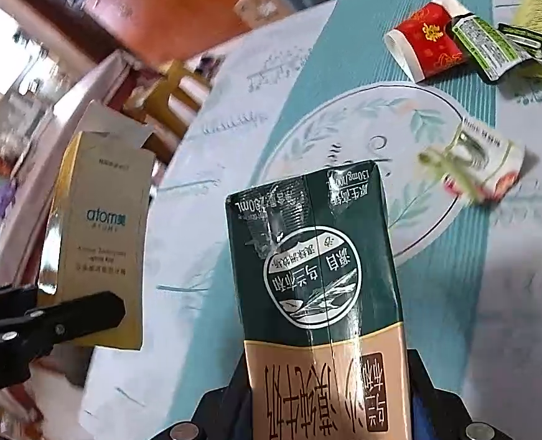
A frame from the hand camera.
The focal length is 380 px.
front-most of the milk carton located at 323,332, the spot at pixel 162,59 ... The milk carton located at 323,332
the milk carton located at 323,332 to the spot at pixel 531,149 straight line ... 212 millimetres
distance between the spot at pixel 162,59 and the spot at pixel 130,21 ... 479 millimetres
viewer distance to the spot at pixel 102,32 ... 3471 millimetres
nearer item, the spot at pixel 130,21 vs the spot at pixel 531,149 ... The spot at pixel 531,149
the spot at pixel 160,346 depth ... 339 millimetres
